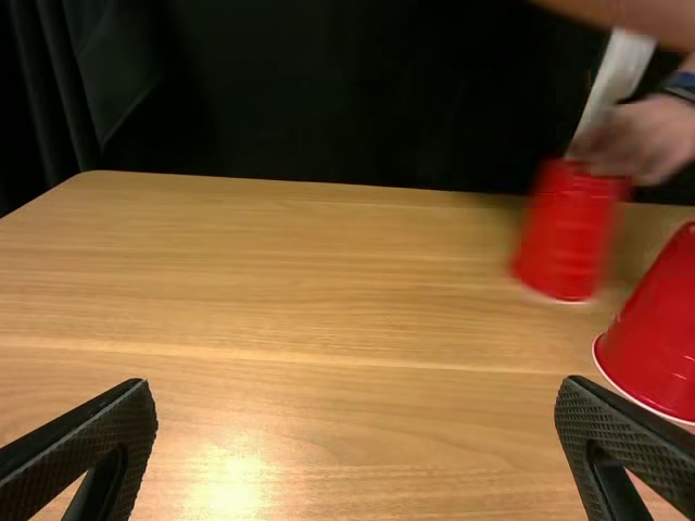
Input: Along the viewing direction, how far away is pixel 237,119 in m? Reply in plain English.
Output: It's 0.636 metres away.
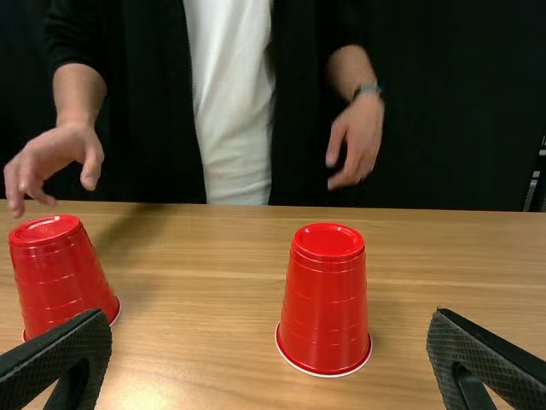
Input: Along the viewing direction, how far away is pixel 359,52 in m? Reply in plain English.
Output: It's 0.607 metres away.
